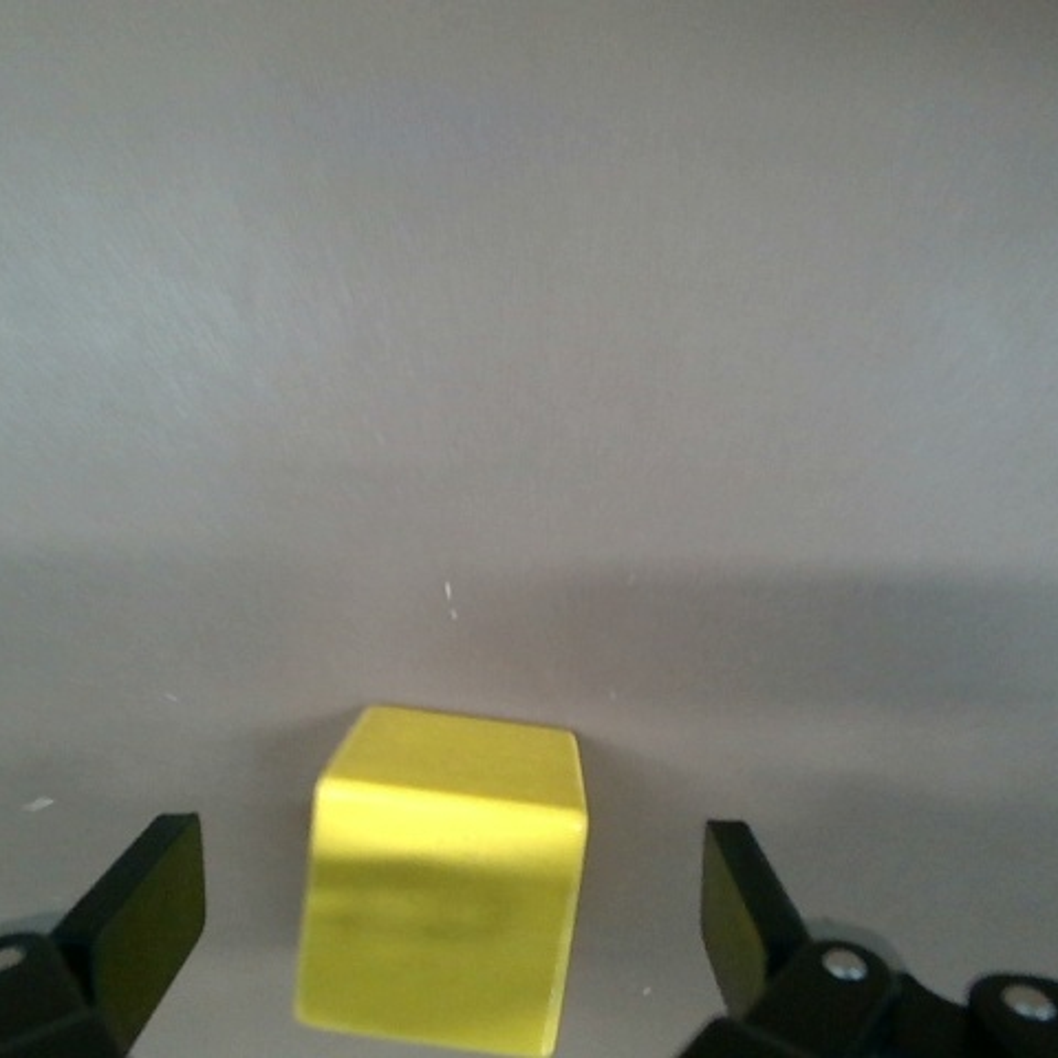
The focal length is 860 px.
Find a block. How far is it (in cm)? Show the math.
Position in the image: (448, 904)
Edges: (306, 862), (577, 898)
Size in pixels = √((577 − 306)² + (898 − 862)²) = 273 px
Real size ≈ 4.9 cm
Depth = focal length × real size / size in pixels = 860 × 4.9 / 273 = 15.4 cm
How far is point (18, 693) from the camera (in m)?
0.200
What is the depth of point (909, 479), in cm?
19.3
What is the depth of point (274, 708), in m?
0.199
